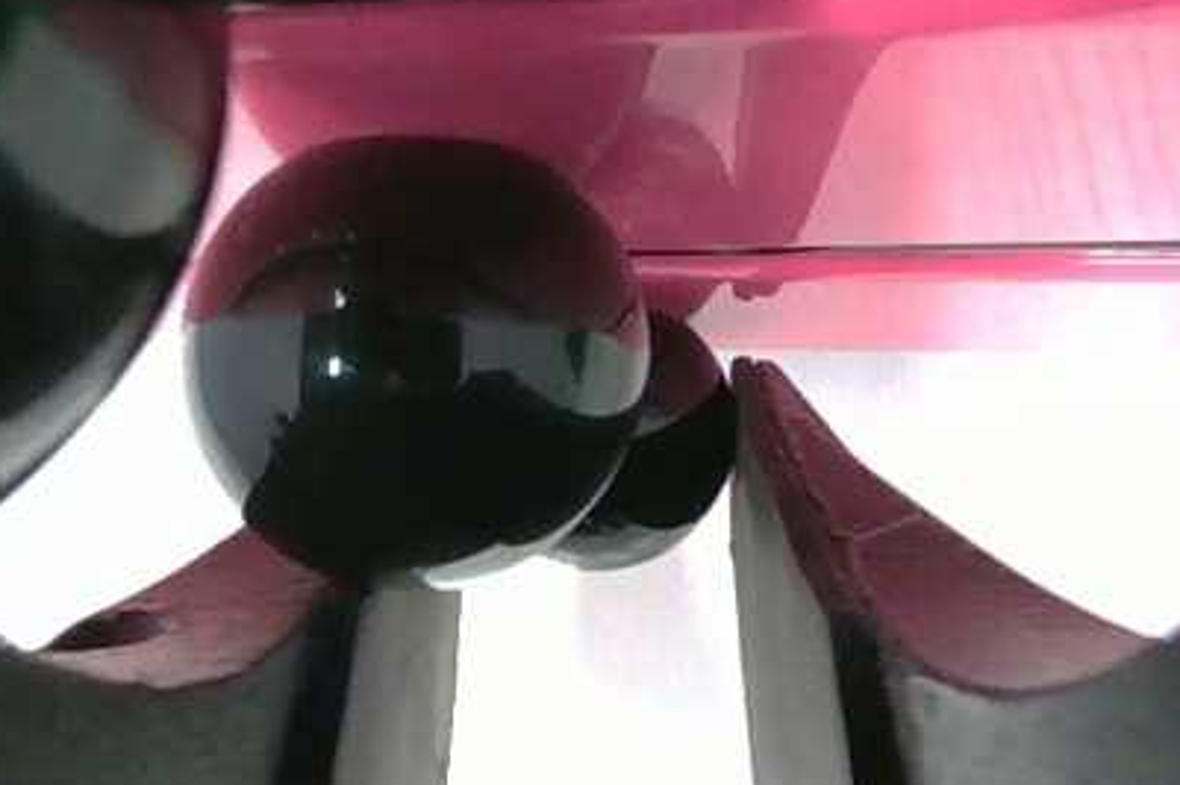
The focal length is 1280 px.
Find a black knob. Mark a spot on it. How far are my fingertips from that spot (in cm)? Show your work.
Where the fingertips would meet: at (598, 386), depth ~ 15.0 cm
Black knob: at (413, 339), depth ~ 7.8 cm
Ahead = object depth - fingertip depth = 7.8 - 15.0 = -7.2 cm
Right of the fingertips ~ -1.1 cm
Down from the fingertips ~ -1.1 cm
Distance = sqrt(ahead**2 + right**2 + down**2) = sqrt((-7.2)**2 + (-1.1)**2 + (-1.1)**2) = 7.4 cm
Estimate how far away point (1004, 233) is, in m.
0.110
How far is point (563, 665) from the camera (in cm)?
16.8
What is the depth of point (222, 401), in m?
0.080
